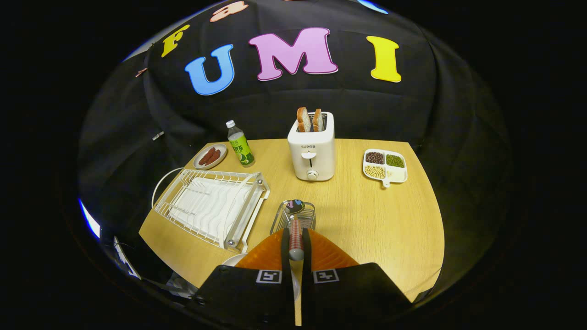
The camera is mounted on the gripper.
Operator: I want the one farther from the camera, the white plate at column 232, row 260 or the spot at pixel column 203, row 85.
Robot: The spot at pixel column 203, row 85, by depth.
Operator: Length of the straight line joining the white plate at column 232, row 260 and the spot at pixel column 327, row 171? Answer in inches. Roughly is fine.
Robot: Best guess: 14 inches.
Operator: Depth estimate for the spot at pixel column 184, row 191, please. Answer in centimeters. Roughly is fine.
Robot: The depth is 48 centimeters.
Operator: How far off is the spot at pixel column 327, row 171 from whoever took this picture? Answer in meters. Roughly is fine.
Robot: I'd say 0.40 meters.
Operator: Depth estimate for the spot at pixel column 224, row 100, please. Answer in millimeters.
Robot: The spot at pixel column 224, row 100 sits about 608 millimeters away.
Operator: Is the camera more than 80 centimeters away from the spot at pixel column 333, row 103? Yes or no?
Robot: no
